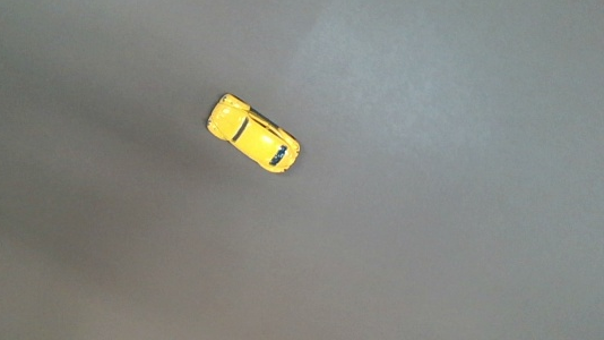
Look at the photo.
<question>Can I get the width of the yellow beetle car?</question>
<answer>Approximately 4.5 centimeters</answer>
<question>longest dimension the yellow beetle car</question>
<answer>Approximately 10.4 centimeters</answer>
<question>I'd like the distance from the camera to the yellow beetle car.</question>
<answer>Approximately 46.3 centimeters</answer>
